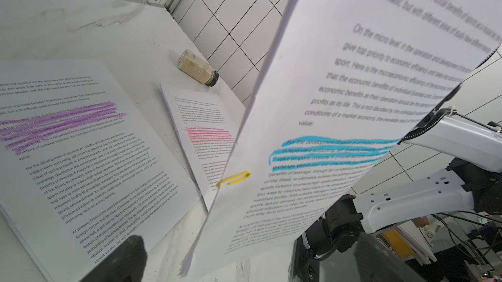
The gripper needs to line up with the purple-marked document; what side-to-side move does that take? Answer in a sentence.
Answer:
The off-center distance of the purple-marked document from the gripper centerline is 0.236 m to the left.
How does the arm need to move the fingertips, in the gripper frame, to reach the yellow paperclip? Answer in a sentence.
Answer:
I can touch the yellow paperclip with my fingertips by moving 0.006 m to the left, 0.002 m up and 0.037 m forward.
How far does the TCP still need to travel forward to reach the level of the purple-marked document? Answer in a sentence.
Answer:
The remaining forward travel before the fingers are even with the purple-marked document is 0.171 m.
